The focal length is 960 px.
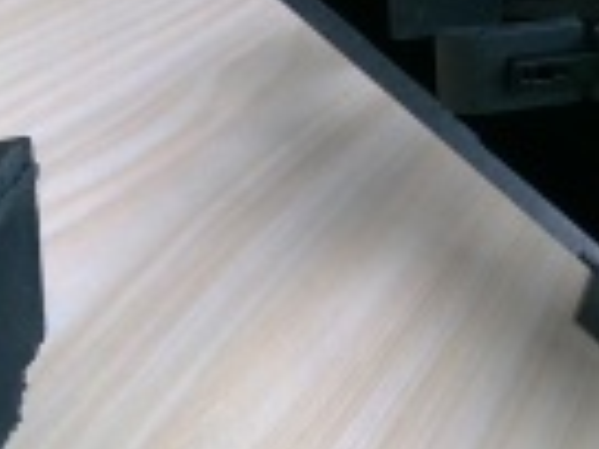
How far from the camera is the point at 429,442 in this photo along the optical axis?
1.041 feet

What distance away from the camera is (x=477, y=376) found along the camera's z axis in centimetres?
34.8

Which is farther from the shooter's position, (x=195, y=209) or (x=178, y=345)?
(x=195, y=209)

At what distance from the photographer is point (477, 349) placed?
0.357 m

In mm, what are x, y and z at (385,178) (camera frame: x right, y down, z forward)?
(35, -20, 394)

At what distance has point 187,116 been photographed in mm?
357

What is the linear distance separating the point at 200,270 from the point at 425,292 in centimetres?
9.3

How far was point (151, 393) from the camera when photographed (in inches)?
10.87

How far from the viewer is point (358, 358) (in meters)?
0.325

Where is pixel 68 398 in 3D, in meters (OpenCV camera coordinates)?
(-0.062, 0.046, 0.262)

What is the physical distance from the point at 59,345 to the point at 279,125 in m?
0.145

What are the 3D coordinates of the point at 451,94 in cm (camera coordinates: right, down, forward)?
(4.3, -3.7, 26.9)

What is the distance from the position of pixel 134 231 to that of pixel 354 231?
9.2 cm

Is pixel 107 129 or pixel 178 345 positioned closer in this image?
pixel 178 345

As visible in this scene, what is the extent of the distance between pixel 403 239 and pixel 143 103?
4.43 inches

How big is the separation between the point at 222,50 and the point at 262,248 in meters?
0.103

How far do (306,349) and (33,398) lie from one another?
0.093m

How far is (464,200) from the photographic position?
0.412 meters

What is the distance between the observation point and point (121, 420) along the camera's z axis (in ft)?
0.871

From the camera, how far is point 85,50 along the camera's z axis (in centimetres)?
35.2
